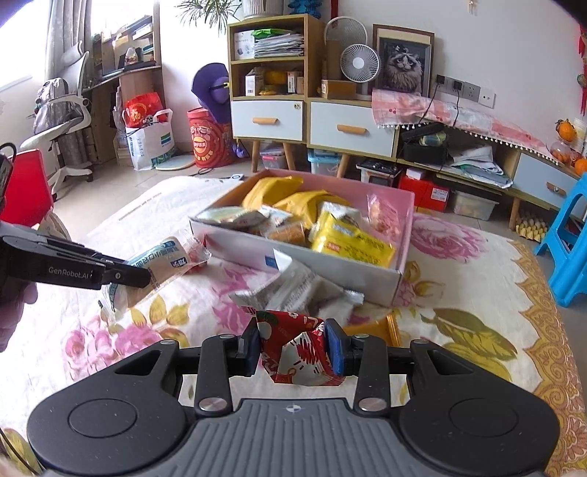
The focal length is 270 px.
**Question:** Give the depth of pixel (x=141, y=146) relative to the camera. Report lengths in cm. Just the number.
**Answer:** 144.3

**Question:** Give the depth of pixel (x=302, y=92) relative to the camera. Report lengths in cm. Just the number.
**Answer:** 112.2

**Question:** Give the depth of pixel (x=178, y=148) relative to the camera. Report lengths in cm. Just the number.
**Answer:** 170.6

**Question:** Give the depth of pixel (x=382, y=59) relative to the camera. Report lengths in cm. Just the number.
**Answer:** 98.4

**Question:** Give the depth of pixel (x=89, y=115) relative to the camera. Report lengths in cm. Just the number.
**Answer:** 136.2

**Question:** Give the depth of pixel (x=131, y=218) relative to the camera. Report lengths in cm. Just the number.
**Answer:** 42.6

